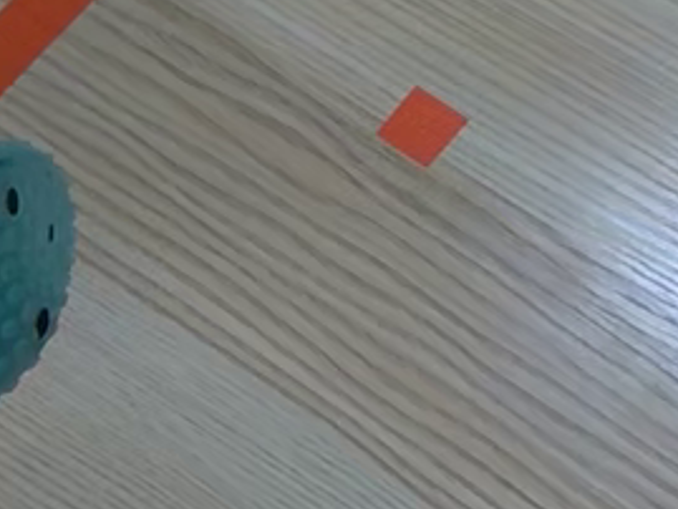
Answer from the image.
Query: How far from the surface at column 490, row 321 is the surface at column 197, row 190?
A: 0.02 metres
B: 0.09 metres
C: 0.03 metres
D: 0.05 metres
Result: B
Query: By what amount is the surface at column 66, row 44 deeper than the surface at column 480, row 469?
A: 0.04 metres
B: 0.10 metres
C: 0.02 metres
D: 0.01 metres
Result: A
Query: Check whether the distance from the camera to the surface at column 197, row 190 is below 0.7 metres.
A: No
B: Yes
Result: B
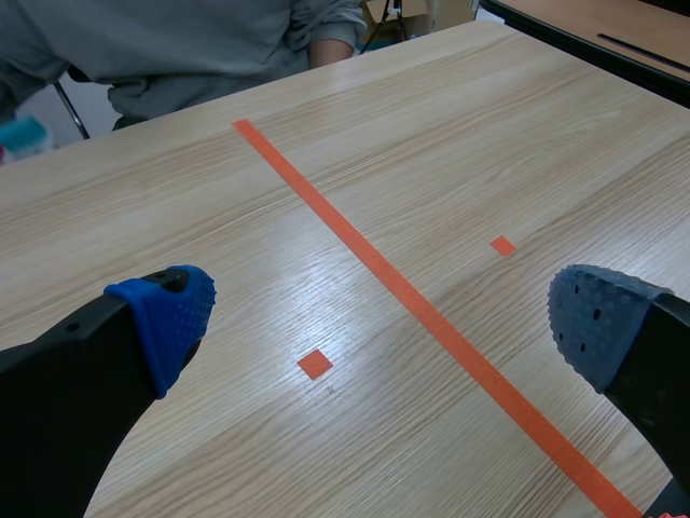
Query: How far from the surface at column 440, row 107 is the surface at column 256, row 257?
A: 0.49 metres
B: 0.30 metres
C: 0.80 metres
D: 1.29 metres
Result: B
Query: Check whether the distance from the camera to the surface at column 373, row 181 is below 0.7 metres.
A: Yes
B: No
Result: A
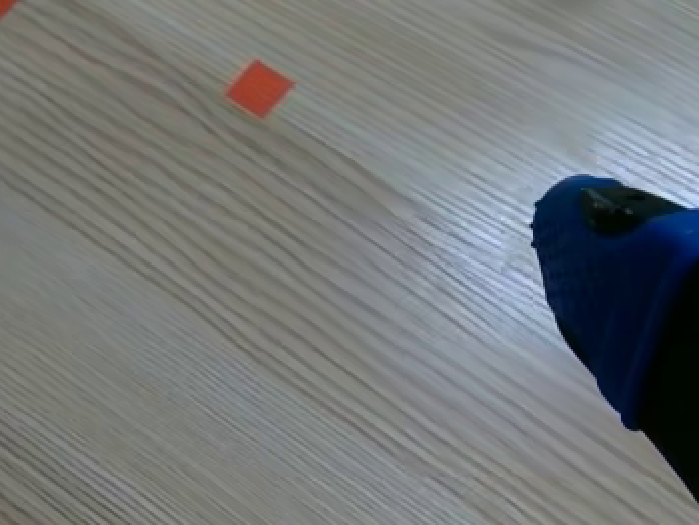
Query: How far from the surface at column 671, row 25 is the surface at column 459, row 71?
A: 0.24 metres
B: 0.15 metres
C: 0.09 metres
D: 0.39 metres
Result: C
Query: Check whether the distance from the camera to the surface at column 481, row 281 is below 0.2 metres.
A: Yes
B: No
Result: B
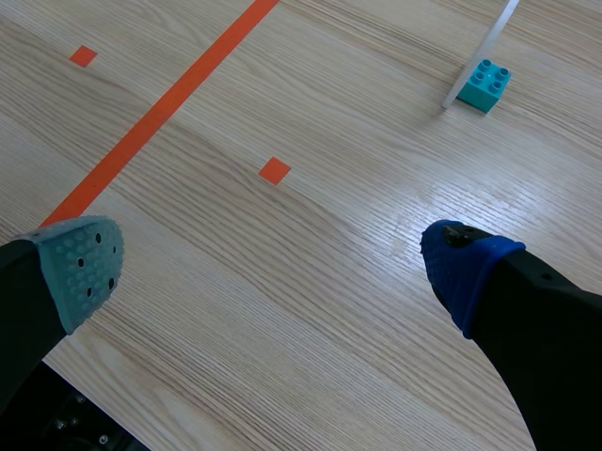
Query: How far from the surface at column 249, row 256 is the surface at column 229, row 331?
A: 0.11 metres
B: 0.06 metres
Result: B
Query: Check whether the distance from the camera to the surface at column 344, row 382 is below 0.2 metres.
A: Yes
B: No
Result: B
